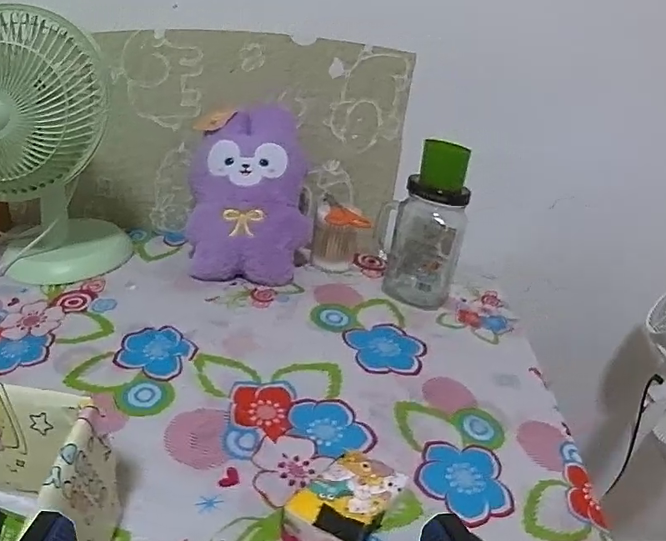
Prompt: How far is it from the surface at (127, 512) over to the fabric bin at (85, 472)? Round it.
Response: The distance is about 3 inches.

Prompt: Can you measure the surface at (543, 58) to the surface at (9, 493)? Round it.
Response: Just about 29 inches.

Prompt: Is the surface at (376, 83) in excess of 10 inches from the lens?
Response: yes

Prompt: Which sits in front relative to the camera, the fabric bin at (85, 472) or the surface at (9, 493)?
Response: That would be the fabric bin at (85, 472).

